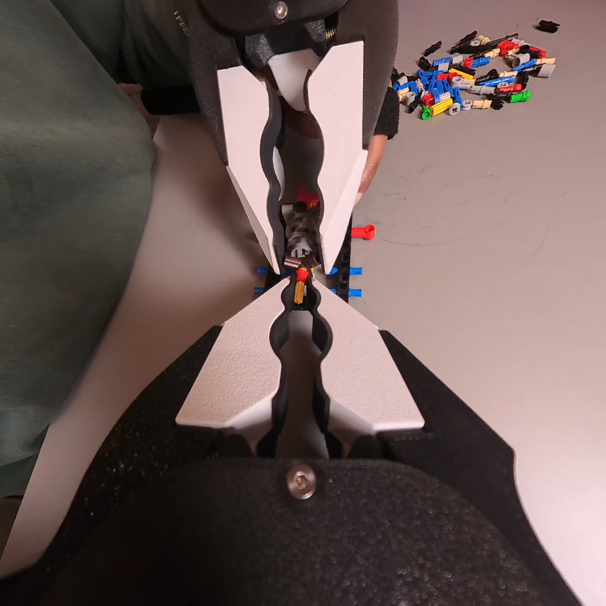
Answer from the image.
[request] Depth estimate for the spot at pixel (65, 52), please.
[reply] 19.1 cm
[request] Depth estimate for the spot at pixel (92, 364), please.
[reply] 19.9 cm
[request] Depth estimate for the spot at pixel (499, 192), please.
[reply] 17.2 cm
[request] Depth estimate for the spot at pixel (370, 247), please.
[reply] 18.0 cm
[request] Depth estimate for the spot at pixel (459, 213), please.
[reply] 17.3 cm
[request] Depth estimate for the spot at pixel (10, 591), please.
[reply] 13.8 cm
